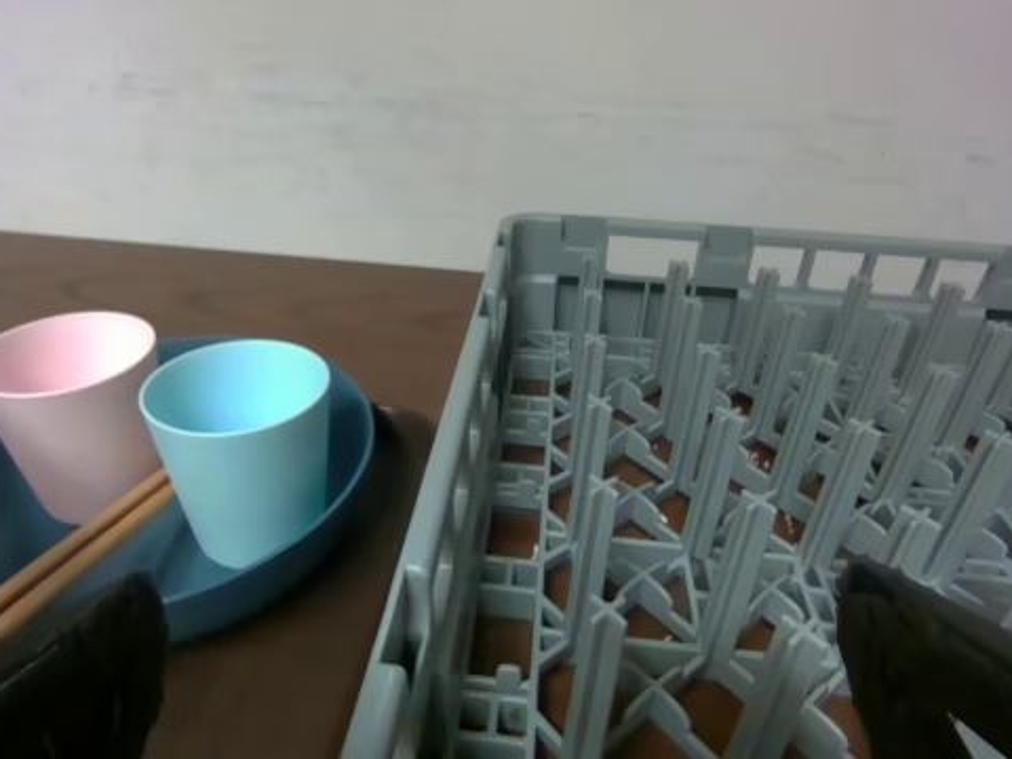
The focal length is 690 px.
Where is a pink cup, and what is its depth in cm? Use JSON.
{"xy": [98, 348], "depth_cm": 32.9}
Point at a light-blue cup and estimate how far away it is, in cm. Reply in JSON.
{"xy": [232, 401], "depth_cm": 31.4}
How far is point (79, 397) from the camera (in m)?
0.28
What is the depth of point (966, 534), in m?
0.29
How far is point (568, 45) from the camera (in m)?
0.51
